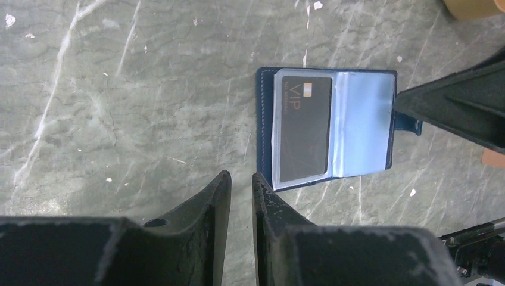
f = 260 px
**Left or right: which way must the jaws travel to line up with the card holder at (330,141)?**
right

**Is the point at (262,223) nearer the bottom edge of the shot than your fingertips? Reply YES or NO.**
YES

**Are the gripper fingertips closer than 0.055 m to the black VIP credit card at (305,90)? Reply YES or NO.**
NO

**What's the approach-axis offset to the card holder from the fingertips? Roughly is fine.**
0.07 m

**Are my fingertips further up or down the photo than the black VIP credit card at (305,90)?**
down

